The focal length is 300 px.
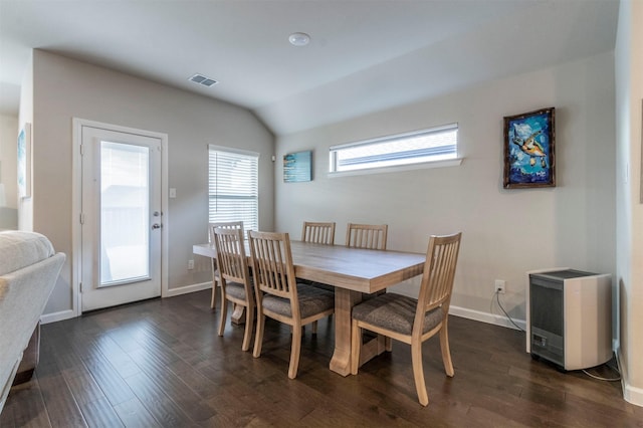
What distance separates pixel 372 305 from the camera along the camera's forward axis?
1986 millimetres

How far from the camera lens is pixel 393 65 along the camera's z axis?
3.06 metres

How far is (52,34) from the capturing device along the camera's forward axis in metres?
2.59

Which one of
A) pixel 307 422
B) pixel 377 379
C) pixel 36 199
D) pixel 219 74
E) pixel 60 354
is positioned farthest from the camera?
pixel 219 74

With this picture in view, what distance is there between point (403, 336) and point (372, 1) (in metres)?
2.29

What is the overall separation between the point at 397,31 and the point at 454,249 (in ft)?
6.22

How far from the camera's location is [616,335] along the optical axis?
2.27m

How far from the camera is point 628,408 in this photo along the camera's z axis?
1.62 m

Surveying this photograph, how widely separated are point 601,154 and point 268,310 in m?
2.83

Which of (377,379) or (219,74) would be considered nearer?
(377,379)

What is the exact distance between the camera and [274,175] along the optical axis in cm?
504

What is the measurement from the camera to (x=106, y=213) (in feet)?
10.7

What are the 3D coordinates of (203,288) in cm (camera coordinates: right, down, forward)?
(-161, 102, 407)

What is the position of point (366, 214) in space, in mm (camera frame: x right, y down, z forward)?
(565, 6, 3777)

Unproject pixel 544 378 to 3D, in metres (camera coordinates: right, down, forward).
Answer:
(1.43, 1.06, 1.92)

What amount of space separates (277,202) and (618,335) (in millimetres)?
4173

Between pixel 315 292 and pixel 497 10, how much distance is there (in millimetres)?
2543

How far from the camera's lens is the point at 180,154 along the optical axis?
12.7 ft

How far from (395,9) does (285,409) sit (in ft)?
9.11

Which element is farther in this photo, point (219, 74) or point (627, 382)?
point (219, 74)

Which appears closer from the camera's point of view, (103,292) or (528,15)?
(528,15)

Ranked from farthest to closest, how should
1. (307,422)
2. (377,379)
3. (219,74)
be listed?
(219,74), (377,379), (307,422)

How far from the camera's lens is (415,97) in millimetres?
3299
